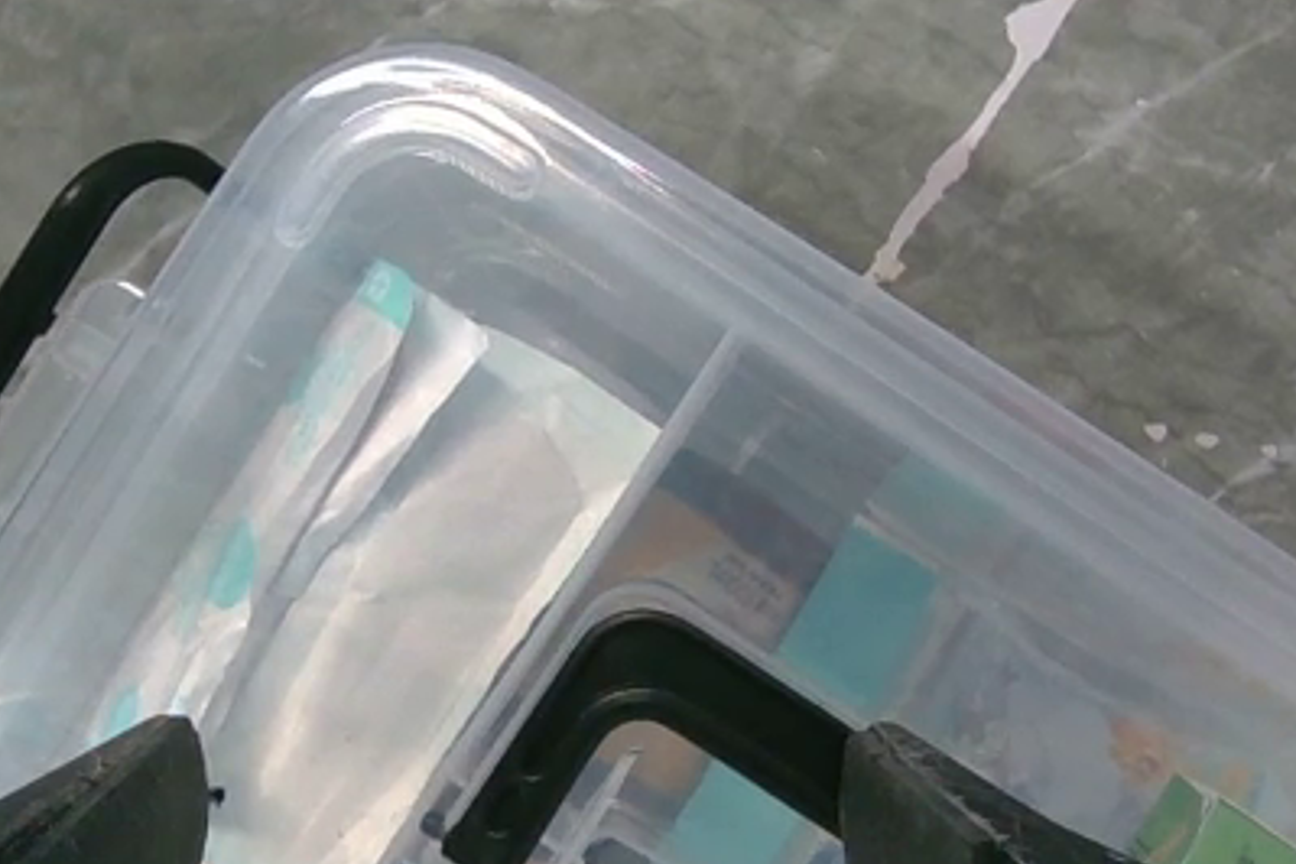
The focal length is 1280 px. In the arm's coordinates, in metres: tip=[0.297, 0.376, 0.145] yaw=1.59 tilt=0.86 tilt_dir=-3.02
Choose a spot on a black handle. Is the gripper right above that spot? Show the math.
Black handle: at (60, 245)
Where the gripper would land: (548, 731)
Offset right in the picture ≈ -0.131 m
Offset up in the picture ≈ 0.092 m
Picture right, in the arm's axes = (cos(yaw), sin(yaw)) = (cos(1.59), sin(1.59)) = (-0.019, 1.000)
Picture up, in the arm's axes = (-sin(yaw), cos(yaw)) = (-1.000, -0.019)
Move = offset right × picture right + offset up × picture up = -0.131 × (-0.019, 1.000) + 0.092 × (-1.000, -0.019) = (-0.090, -0.133) m
New position = tip + move = (0.297, 0.376) + (-0.090, -0.133) = (0.207, 0.243) m
Length of the move = √((-0.090)² + (-0.133)²) = 0.161 m
Lined up (within 0.02 m)? 0.161 ≥ 0.02, so no
